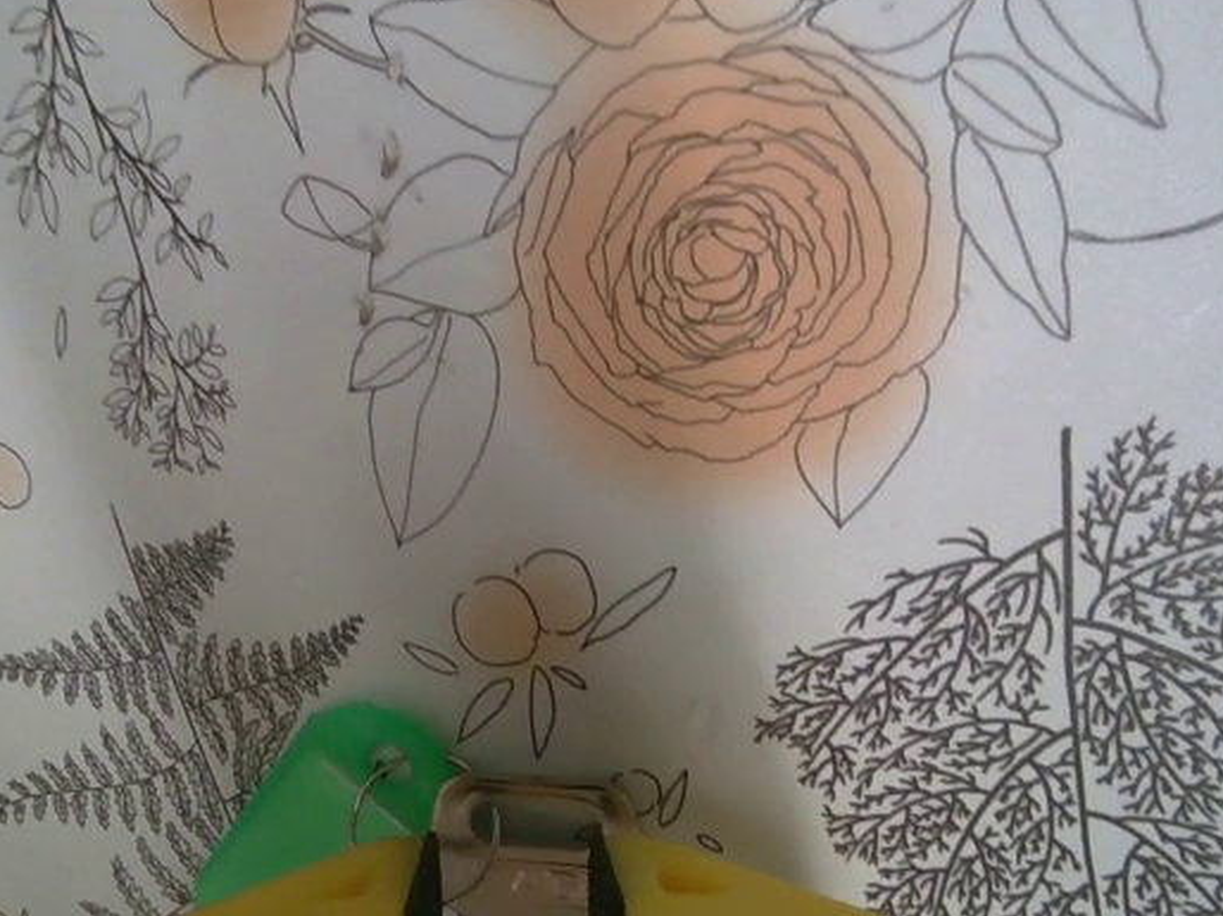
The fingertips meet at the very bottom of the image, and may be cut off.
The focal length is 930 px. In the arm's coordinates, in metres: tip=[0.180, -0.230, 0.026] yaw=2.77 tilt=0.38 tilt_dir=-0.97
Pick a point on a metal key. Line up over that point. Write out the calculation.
Metal key: at (519, 888)
Where the gripper would land: (549, 816)
Error right in the picture ≈ -0.004 m
Error up in the picture ≈ -0.010 m
Picture right, in the arm's axes = (cos(yaw), sin(yaw)) = (cos(2.77), sin(2.77)) = (-0.932, 0.363)
Picture up, in the arm's axes = (-sin(yaw), cos(yaw)) = (-0.363, -0.932)
Move = error right × picture right + error up × picture up = -0.004 × (-0.932, 0.363) + (-0.010) × (-0.363, -0.932) = (0.007, 0.008) m
New position = tip + move = (0.180, -0.230) + (0.007, 0.008) = (0.187, -0.222) m
Length of the move = √(0.007² + 0.008²) = 0.011 m
Lined up already (within 0.02 m)? 0.011 < 0.02, so yes
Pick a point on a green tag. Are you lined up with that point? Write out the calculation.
Green tag: at (296, 817)
Where the gripper would land: (549, 816)
Error right in the picture ≈ -0.032 m
Error up in the picture ≈ -0.005 m
Picture right, in the arm's axes = (cos(yaw), sin(yaw)) = (cos(2.77), sin(2.77)) = (-0.932, 0.363)
Picture up, in the arm's axes = (-sin(yaw), cos(yaw)) = (-0.363, -0.932)
Move = error right × picture right + error up × picture up = -0.032 × (-0.932, 0.363) + (-0.005) × (-0.363, -0.932) = (0.032, -0.007) m
New position = tip + move = (0.180, -0.230) + (0.032, -0.007) = (0.212, -0.237) m
Length of the move = √(0.032² + (-0.007)²) = 0.033 m
Lined up (within 0.02 m)? 0.033 ≥ 0.02, so no
